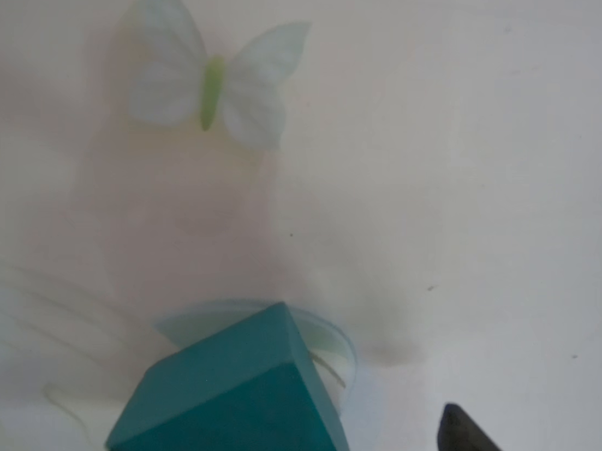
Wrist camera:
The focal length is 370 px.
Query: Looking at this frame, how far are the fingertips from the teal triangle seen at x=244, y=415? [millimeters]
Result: I'd put it at 25 mm.
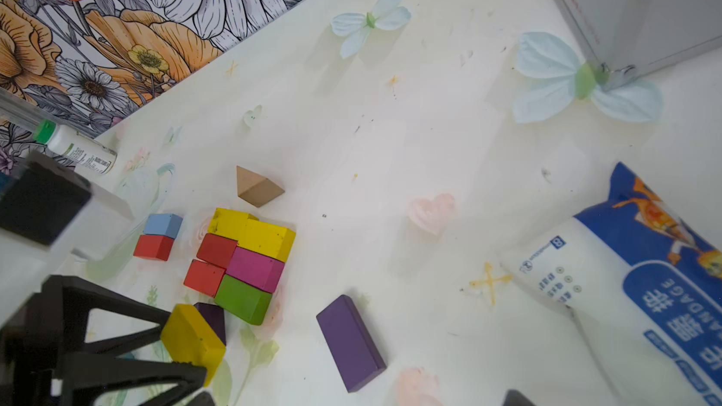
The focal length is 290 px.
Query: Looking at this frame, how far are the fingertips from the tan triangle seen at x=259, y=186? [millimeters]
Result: I'd put it at 253 mm.
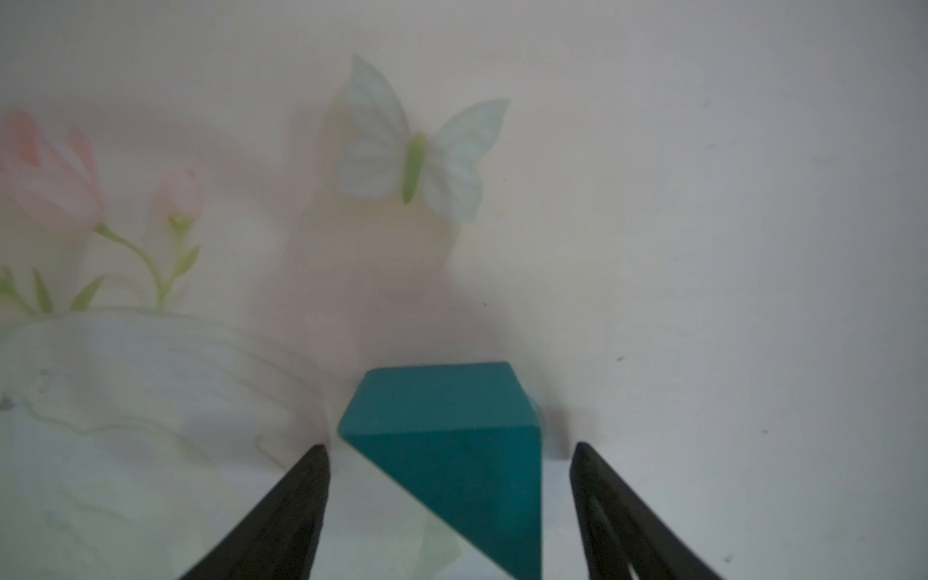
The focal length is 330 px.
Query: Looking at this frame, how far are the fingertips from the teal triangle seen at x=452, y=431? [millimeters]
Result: I'd put it at 32 mm.
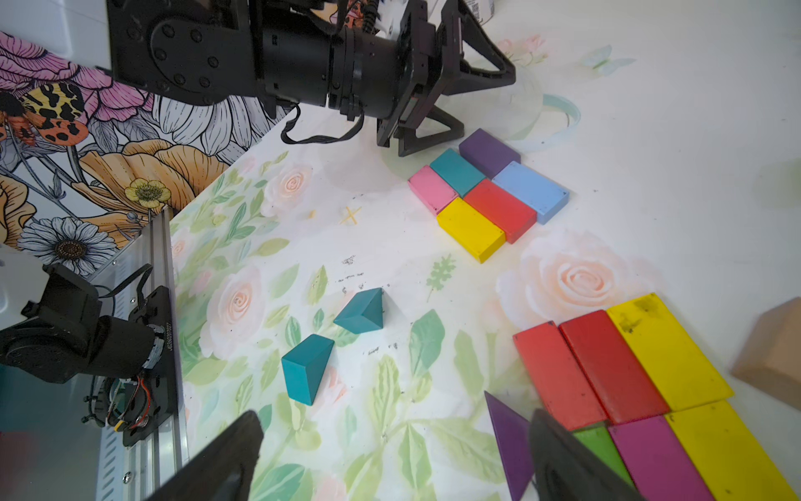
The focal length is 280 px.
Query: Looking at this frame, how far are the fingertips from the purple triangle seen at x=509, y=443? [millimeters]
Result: I'd put it at 109 mm.
